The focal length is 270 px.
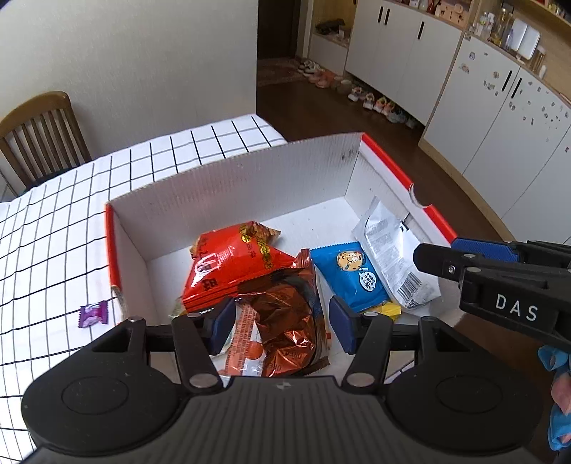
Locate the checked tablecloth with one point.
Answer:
(53, 232)

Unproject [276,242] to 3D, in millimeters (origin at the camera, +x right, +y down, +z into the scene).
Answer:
(-7, 4, 300)

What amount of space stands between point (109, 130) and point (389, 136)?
1.703m

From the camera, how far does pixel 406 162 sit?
1.532m

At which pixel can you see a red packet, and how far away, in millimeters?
(232,265), 211 millimeters

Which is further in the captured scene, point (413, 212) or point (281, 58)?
point (281, 58)

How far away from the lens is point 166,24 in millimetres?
646

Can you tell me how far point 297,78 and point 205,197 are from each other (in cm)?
234.9

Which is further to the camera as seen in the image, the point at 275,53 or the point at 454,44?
the point at 275,53

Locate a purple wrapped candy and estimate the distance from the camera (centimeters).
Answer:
(93, 313), 22.6 centimeters

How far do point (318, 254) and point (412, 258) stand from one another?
3.62 inches

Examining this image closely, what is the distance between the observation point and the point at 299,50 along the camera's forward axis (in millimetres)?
2269

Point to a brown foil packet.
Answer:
(285, 313)

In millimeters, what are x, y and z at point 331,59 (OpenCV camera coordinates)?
(445, -1647, 2033)

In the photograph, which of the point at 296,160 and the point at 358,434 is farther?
the point at 296,160

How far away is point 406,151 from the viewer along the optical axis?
5.256ft

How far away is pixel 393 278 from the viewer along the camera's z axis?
0.233 meters

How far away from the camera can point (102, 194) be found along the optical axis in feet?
1.072

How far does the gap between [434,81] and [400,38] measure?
402 mm

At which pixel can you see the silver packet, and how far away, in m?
[392, 261], 0.238 m

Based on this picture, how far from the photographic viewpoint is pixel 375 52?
1557 mm

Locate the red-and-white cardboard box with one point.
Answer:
(232, 189)

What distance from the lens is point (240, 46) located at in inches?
33.81
